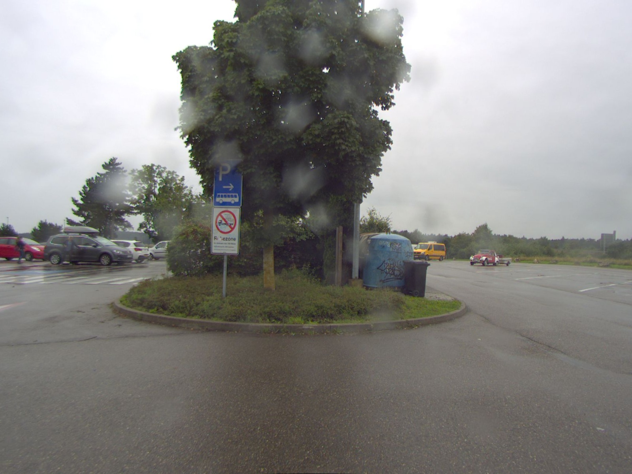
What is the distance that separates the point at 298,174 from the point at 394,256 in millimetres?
4529

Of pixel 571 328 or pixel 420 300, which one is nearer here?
pixel 571 328

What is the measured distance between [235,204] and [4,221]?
68.9m

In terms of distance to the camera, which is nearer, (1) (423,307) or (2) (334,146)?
(2) (334,146)

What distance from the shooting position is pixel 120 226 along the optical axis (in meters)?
58.1

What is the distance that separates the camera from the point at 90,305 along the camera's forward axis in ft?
26.4

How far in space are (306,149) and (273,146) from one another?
64.6 inches

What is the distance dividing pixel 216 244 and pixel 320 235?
593 cm

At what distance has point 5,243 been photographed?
2494cm

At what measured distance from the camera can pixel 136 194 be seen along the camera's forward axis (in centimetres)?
6439

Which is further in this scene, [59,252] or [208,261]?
[59,252]

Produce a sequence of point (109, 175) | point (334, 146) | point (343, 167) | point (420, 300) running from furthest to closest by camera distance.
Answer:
point (109, 175) → point (420, 300) → point (343, 167) → point (334, 146)

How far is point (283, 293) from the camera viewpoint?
754cm

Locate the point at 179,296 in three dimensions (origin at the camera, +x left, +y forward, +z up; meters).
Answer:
(2.56, 7.28, -1.07)

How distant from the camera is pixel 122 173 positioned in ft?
197

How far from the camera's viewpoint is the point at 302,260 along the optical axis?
13521 mm

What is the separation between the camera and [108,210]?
5892 centimetres

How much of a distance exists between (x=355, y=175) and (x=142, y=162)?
6464 cm

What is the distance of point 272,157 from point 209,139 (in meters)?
1.22

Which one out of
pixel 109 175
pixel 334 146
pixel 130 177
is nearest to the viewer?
pixel 334 146

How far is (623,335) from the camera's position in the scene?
6.82m

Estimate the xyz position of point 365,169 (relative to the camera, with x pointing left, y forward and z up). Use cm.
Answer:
(-93, 724, 121)

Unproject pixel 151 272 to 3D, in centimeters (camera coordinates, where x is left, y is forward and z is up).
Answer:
(445, 1048, -92)
